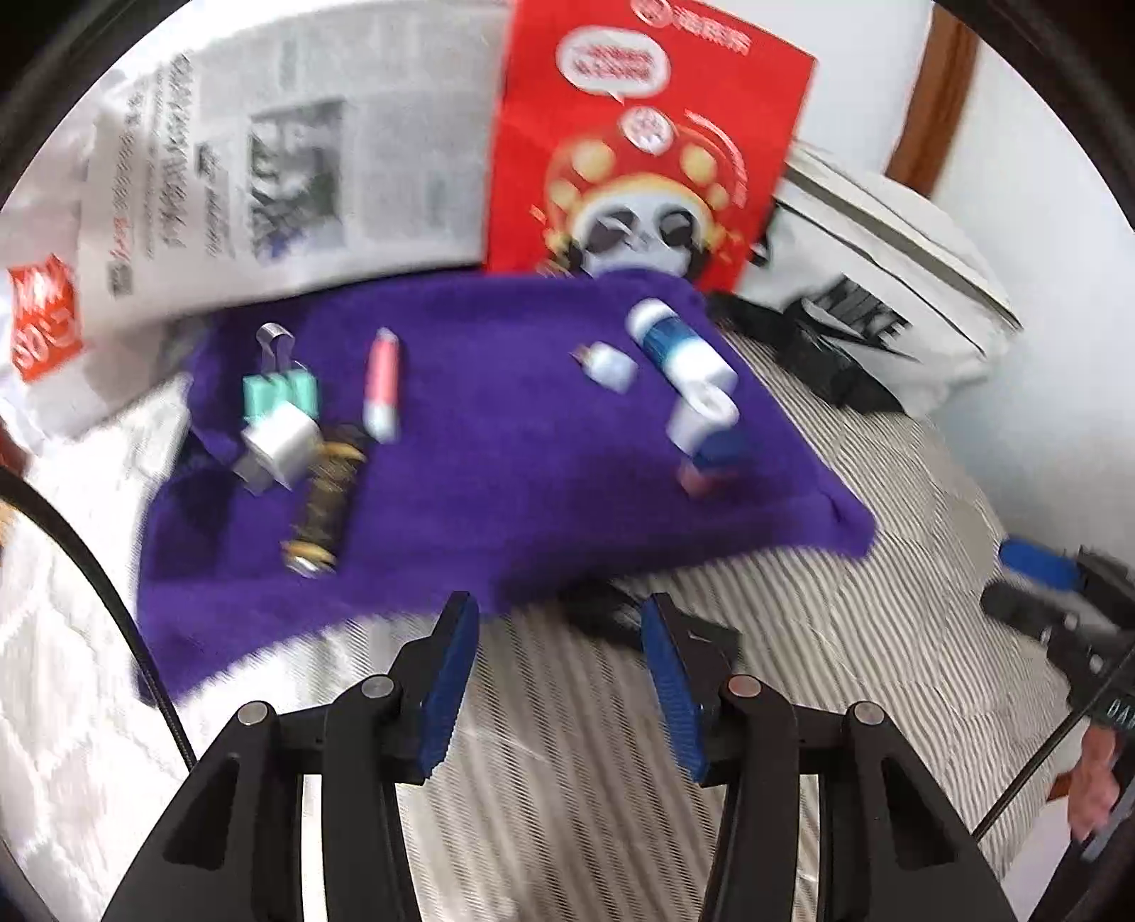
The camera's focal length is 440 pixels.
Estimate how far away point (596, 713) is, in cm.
15.4
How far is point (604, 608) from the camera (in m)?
0.167
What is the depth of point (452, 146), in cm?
19.8
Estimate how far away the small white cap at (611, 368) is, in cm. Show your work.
Actual size ≈ 3.8 cm
Opposite edges: (580, 348), (632, 382)
Size in pixels = √((632 - 580)² + (382 - 348)²) = 62 px
Distance from the camera = focal length × actual size / size in pixels = 440 × 3.8 / 62 = 27.0 cm
